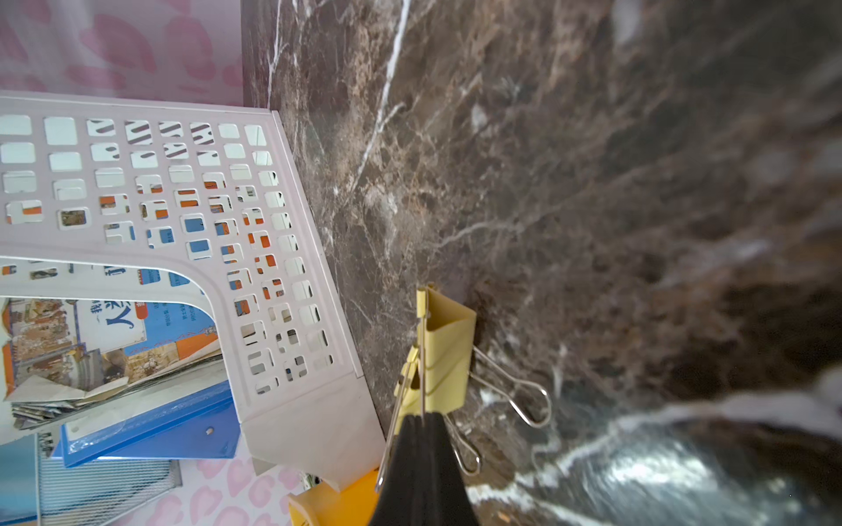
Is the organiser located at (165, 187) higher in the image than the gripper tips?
yep
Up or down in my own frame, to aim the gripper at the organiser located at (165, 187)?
up
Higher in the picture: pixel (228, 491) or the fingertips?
the fingertips
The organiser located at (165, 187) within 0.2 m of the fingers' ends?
nope
